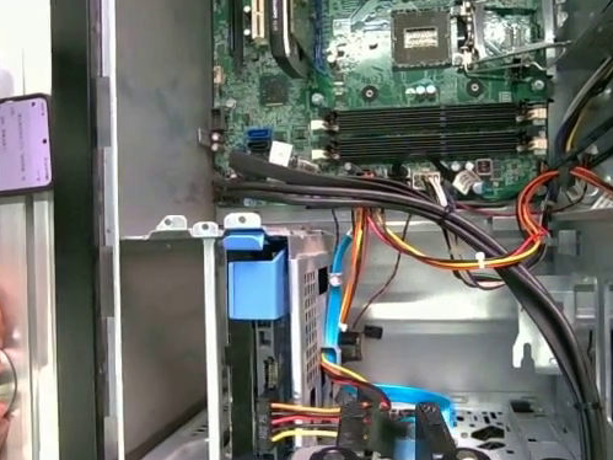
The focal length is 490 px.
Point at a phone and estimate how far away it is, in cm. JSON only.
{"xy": [10, 164], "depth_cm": 39.6}
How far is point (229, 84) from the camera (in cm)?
36.6
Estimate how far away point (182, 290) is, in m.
0.324
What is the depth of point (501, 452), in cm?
28.3
